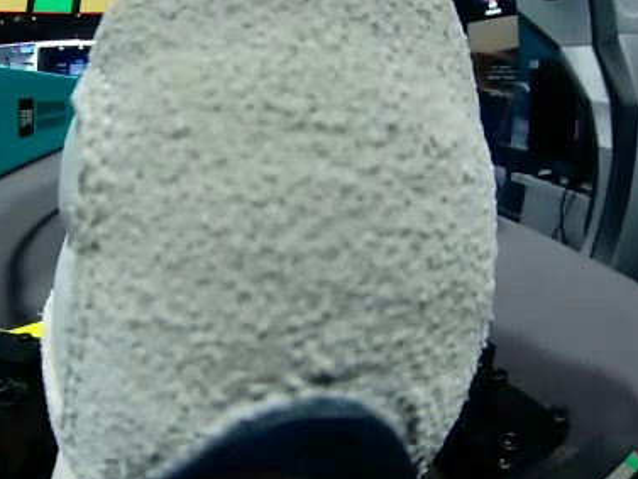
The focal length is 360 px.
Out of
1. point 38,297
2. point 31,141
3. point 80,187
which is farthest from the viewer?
point 31,141

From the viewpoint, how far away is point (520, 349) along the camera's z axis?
16.0cm

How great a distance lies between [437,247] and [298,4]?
0.046 metres

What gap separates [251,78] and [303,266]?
28 mm

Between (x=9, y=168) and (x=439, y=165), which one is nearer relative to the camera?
(x=439, y=165)

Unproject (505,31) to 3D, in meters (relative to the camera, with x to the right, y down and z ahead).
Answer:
(2.434, -2.322, 3.401)

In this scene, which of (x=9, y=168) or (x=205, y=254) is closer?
(x=205, y=254)

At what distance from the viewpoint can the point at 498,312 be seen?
197mm

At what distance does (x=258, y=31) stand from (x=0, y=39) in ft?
18.740

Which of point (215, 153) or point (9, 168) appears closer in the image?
point (215, 153)

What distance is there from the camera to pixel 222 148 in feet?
0.156

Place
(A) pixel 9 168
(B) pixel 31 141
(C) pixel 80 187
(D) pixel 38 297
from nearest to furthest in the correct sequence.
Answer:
(C) pixel 80 187
(D) pixel 38 297
(A) pixel 9 168
(B) pixel 31 141

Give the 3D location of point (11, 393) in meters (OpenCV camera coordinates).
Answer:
(-0.060, 0.037, 0.049)

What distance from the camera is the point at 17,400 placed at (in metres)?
0.049

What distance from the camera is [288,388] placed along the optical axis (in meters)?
0.049

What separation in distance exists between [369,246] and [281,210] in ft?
0.047

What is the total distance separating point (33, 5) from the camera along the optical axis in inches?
115.99

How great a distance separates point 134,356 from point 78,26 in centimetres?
553.5

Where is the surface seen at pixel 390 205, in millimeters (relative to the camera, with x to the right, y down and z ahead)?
(11, -5, 54)

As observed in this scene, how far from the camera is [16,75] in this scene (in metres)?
0.295

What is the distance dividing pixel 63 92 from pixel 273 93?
0.667m

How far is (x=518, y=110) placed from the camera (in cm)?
233.3

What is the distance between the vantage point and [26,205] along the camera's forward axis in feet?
0.803
